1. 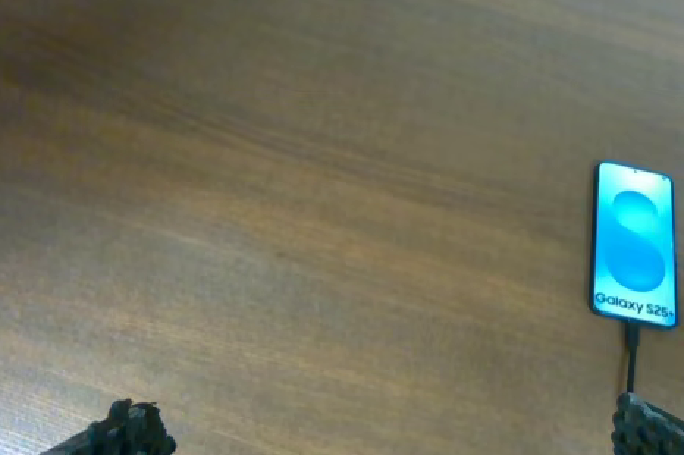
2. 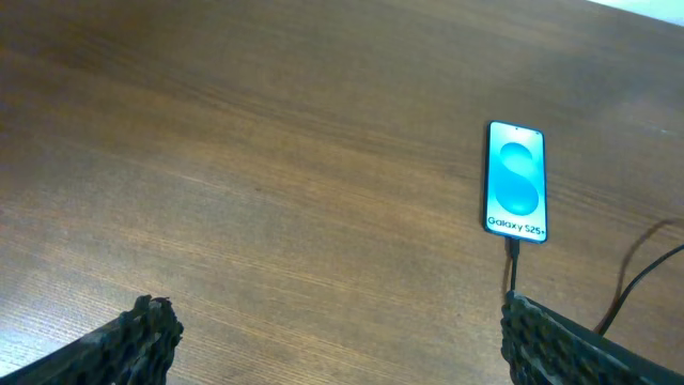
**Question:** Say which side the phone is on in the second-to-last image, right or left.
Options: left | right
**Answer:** right

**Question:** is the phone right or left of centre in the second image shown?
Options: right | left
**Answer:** right

